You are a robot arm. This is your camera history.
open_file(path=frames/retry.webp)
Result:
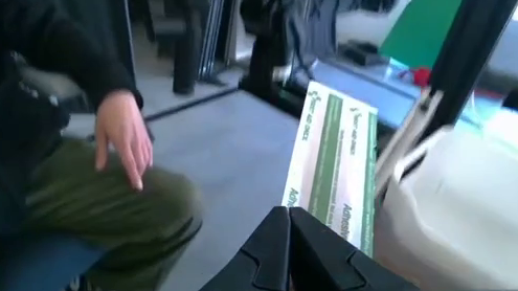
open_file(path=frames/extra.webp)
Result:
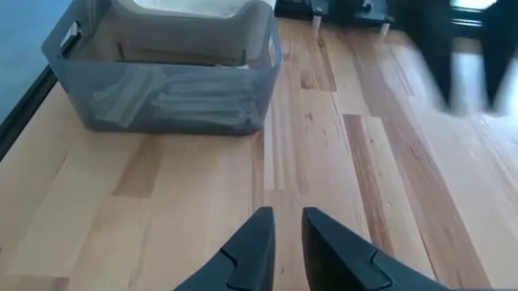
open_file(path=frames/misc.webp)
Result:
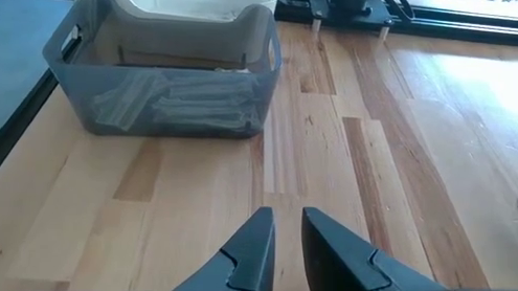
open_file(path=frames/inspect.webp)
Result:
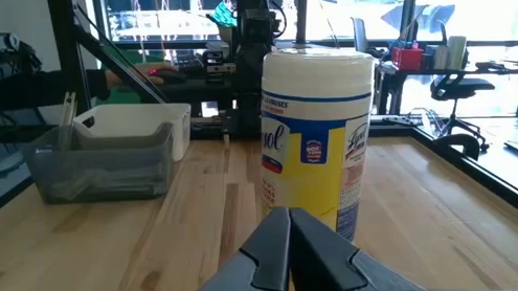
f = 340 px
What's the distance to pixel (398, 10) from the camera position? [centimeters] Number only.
331.5
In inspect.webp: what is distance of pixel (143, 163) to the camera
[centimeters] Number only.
47.2
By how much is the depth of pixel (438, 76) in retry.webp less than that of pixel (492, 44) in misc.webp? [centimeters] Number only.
21.7
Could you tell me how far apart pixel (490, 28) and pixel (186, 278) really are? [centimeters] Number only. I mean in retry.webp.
114.2
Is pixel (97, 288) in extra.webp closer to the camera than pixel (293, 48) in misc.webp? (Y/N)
Y.
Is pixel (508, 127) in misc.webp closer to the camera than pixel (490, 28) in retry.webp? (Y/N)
N.
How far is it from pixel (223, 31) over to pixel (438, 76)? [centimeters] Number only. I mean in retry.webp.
249.5
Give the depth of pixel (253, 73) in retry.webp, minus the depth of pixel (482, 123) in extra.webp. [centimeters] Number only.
11.9
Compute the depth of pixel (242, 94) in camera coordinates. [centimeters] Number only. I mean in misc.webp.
30.4
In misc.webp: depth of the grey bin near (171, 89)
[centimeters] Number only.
29.5
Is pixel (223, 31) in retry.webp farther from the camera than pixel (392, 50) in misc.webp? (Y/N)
Y.
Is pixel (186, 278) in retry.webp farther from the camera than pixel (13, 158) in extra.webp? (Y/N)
Y.
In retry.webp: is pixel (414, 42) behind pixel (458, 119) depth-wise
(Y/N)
Y.
